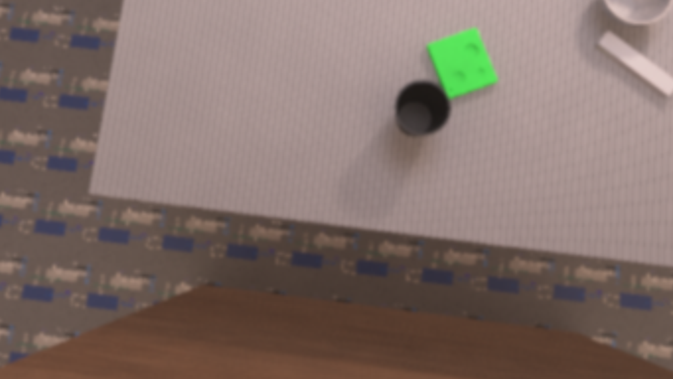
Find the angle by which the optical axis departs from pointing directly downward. 5 degrees.
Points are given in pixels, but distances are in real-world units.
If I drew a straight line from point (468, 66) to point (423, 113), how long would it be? 10.4 centimeters.
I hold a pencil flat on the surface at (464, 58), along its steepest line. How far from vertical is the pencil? 83 degrees.
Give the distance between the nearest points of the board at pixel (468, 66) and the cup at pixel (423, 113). 2.9 centimeters.
